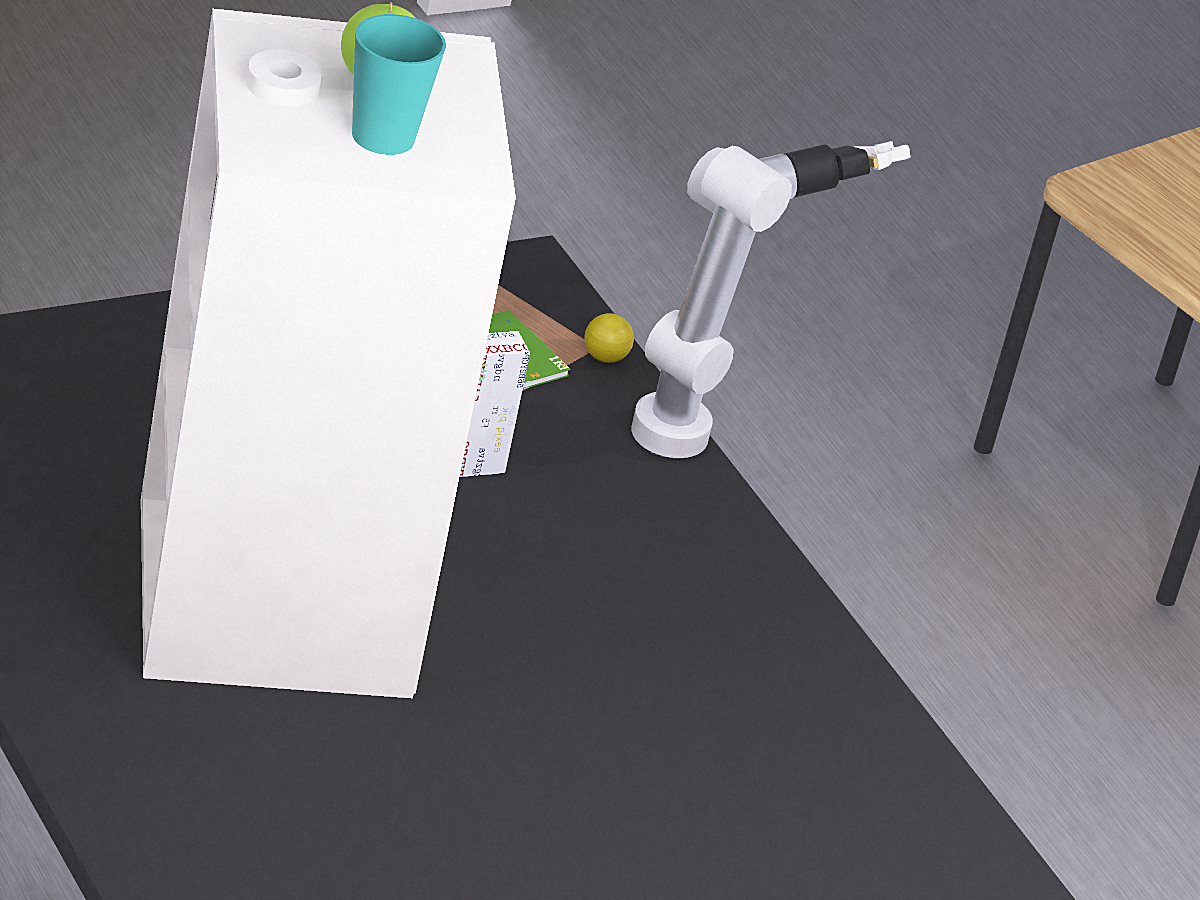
Q: If you measured from the camera, would the surface at x=922, y=35 or the ball at x=609, y=338 be closer? Return JSON.
A: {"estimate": "ball at x=609, y=338"}
Q: Out of the surface at x=227, y=316 and the surface at x=917, y=593, which one is the farther away? Return JSON.
A: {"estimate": "surface at x=917, y=593"}
Q: Judging from the image, how far is the ball at x=609, y=338 from the cup at x=393, y=80 (meters)? No need to be exact. Return JSON.
A: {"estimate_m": 0.9}
